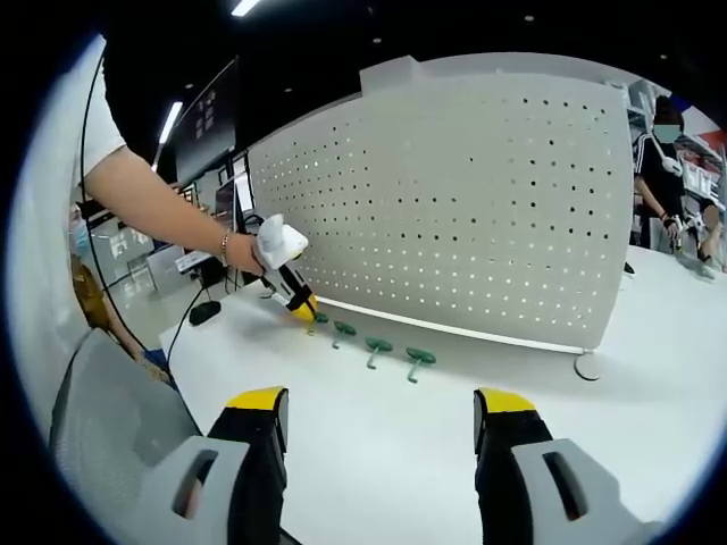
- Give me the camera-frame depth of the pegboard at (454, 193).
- 28.1 cm
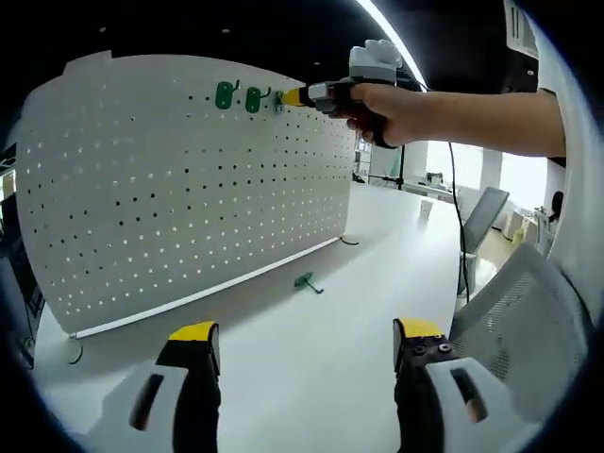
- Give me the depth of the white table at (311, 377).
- 18.5 cm
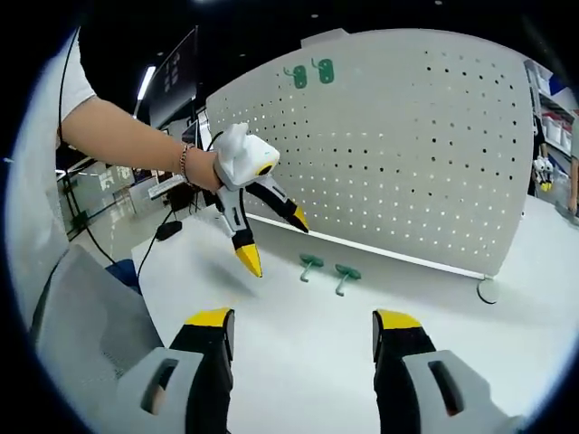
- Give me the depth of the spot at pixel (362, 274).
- 28.9 cm
